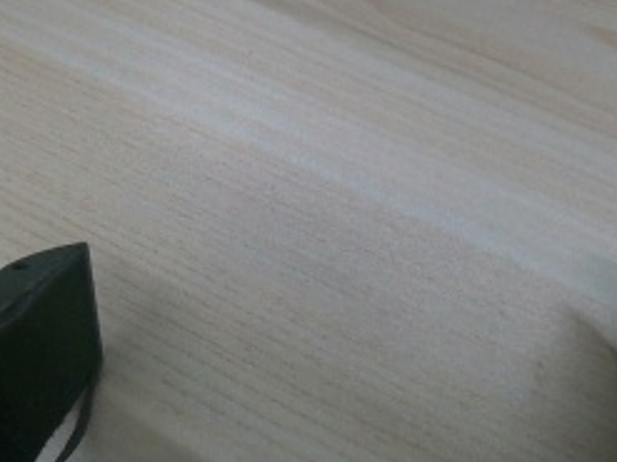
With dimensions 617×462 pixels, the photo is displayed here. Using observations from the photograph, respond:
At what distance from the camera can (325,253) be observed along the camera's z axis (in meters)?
0.107

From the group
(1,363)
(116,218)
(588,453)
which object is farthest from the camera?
(116,218)

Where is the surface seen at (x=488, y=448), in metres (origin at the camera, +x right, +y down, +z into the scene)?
(0.030, 0.037, 0.091)

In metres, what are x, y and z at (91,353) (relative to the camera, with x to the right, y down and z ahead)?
(-0.033, 0.019, 0.083)

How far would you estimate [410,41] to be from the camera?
132 mm

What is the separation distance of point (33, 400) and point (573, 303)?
0.300 feet

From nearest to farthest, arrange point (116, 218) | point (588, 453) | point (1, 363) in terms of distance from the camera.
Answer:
point (1, 363)
point (588, 453)
point (116, 218)

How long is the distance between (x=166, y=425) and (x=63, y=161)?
0.202 feet

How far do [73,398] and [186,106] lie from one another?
0.231 feet

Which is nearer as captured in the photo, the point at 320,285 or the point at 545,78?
the point at 320,285

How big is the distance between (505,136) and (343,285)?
5.1cm

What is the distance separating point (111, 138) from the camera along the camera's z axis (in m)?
0.120

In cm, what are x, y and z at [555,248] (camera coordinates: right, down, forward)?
(4.9, 0.3, 10.7)

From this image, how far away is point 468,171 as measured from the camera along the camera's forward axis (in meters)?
0.116

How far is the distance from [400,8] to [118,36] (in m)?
0.071

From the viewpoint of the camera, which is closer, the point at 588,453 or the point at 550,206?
the point at 588,453

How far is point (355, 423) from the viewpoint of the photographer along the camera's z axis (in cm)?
9.3

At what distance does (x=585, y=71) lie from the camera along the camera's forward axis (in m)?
0.128

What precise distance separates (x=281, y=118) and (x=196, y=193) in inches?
1.02

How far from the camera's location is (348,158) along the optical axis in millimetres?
117

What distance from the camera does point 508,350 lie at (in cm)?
9.8

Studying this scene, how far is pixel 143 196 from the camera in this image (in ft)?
0.373

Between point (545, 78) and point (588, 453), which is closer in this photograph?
point (588, 453)
